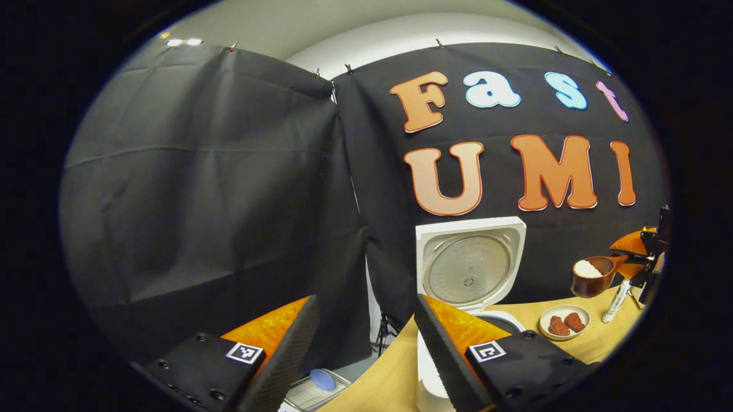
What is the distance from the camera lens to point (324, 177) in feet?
2.768

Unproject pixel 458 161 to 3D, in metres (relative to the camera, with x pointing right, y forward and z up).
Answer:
(0.344, 0.697, 0.191)

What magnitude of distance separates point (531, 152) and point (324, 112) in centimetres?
94.9

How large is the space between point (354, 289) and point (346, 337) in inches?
13.41

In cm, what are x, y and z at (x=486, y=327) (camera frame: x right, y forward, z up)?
(6.7, 8.0, -7.5)

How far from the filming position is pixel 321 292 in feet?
2.438

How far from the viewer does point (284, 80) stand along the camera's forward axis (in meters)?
0.724

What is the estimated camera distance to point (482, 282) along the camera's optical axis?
1.205ft

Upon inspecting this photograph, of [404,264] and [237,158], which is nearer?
[237,158]

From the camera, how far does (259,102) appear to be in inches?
24.34

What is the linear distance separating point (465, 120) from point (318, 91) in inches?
30.24

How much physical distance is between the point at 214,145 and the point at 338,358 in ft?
4.276

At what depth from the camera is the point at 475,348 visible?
0.194 feet

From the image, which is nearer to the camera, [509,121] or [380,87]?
[509,121]

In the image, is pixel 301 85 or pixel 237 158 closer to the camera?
pixel 237 158

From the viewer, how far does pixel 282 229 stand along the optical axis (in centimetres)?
63.6

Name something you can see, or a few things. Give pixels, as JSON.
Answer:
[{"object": "wooden spoon", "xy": [590, 276]}, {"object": "white rice cooker", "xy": [431, 383]}]

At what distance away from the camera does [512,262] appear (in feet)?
1.087
